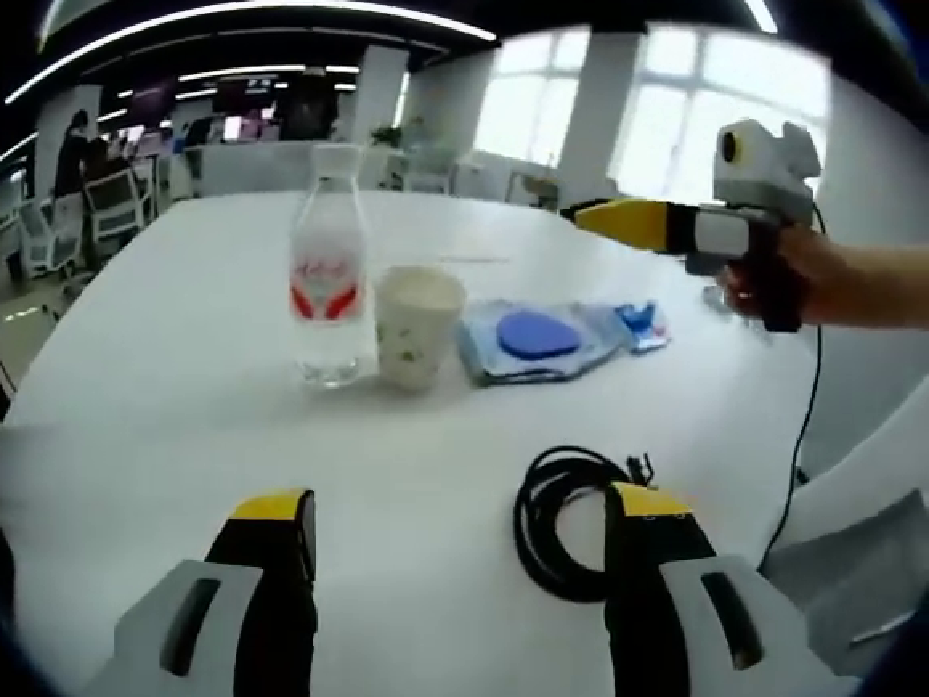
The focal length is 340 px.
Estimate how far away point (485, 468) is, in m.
0.223
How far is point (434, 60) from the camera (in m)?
4.253
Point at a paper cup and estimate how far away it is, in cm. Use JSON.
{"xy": [419, 325], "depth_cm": 23.1}
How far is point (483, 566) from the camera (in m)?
0.162
